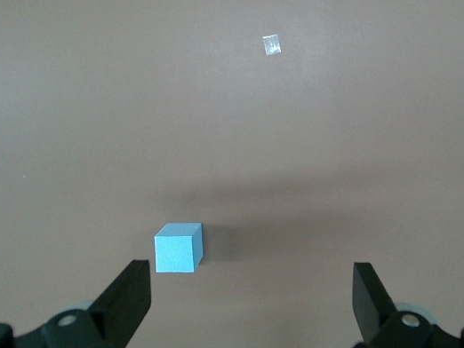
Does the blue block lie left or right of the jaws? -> left
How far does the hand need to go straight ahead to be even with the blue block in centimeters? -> approx. 35.3 centimeters
